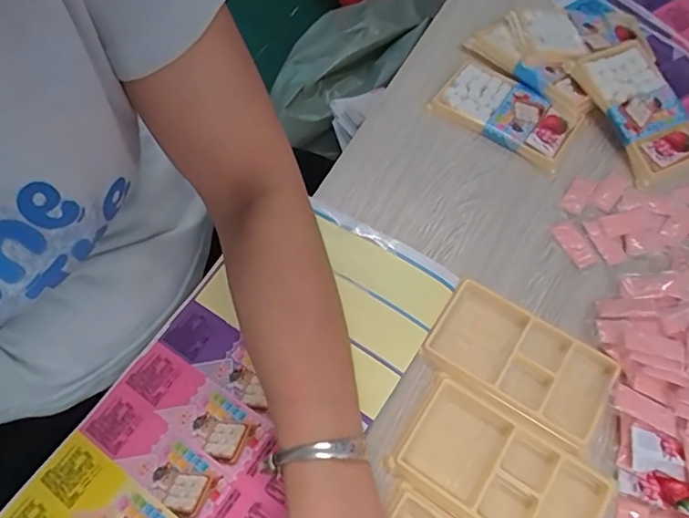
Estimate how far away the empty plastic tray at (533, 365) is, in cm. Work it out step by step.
Edge pixels: (441, 314), (604, 408)
Real size ~ 13.7 cm
Apparent size = sqrt((604 - 441)**2 + (408 - 314)**2) = 188 px
Focal length ~ 540 px
Depth = focal length * real size / apparent size = 540 * 13.7 / 188 = 39.4 cm
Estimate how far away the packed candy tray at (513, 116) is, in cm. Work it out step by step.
Edge pixels: (446, 82), (567, 146)
Real size ~ 12.9 cm
Apparent size = sqrt((567 - 446)**2 + (146 - 82)**2) = 137 px
Depth = focal length * real size / apparent size = 540 * 12.9 / 137 = 50.8 cm
